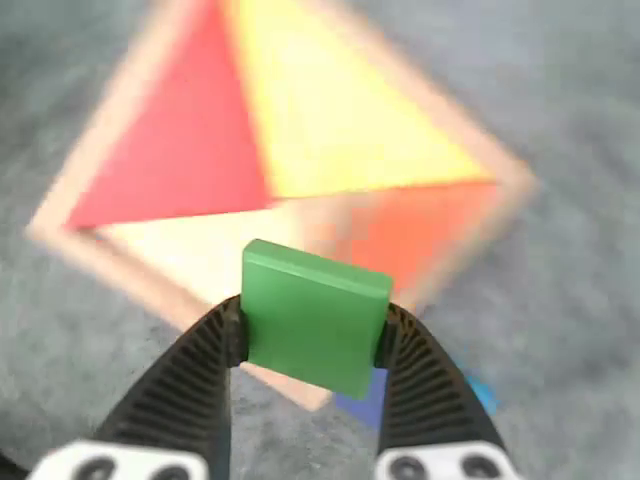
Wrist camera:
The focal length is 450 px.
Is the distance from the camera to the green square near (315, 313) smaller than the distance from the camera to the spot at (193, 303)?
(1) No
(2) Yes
(2)
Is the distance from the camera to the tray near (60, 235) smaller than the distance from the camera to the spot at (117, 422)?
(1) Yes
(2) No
(2)
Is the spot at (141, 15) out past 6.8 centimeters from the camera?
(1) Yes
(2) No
(1)
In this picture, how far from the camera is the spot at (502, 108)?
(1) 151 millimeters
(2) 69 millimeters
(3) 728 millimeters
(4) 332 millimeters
(1)
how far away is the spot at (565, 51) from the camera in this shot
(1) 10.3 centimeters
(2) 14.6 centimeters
(2)
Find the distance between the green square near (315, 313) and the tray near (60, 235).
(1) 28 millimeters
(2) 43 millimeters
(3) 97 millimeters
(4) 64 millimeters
(3)
